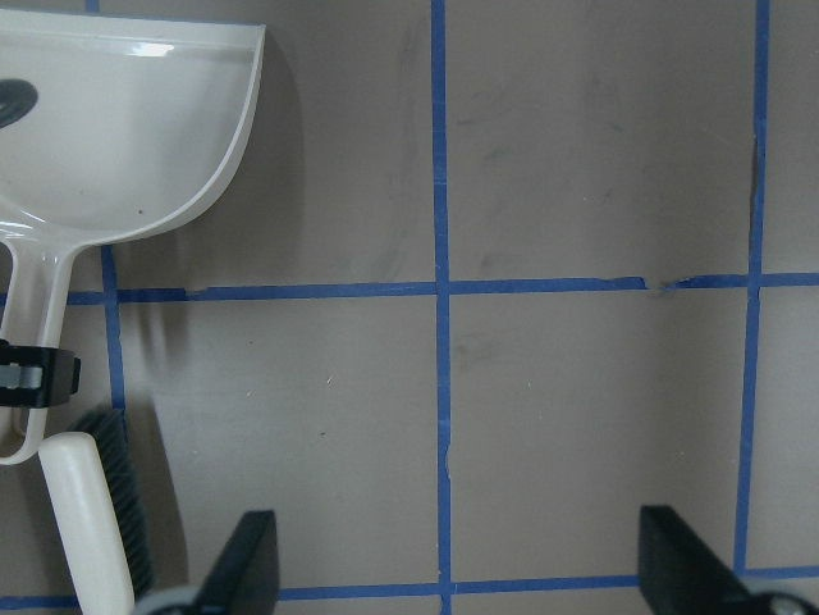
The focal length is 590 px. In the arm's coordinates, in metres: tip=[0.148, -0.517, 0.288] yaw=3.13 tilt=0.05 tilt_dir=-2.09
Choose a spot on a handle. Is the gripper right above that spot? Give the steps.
Handle: pixel (41, 274)
Where the gripper would land: (420, 364)
Gap right in the image ~ -0.241 m
Gap up in the image ~ 0.071 m
Image right, in the arm's axes = (cos(yaw), sin(yaw)) = (cos(3.13), sin(3.13)) = (-1.000, 0.012)
Image up, in the arm's axes = (-sin(yaw), cos(yaw)) = (-0.012, -1.000)
Move = gap right * image right + gap up * image up = -0.241 * (-1.000, 0.012) + 0.071 * (-0.012, -1.000) = (0.240, -0.074) m
New position = tip + move = (0.148, -0.517) + (0.240, -0.074) = (0.388, -0.591) m
Distance to move = sqrt(0.240**2 + (-0.074)**2) = 0.251 m
Lined up (within 0.02 m)? 0.251 >= 0.02, so no
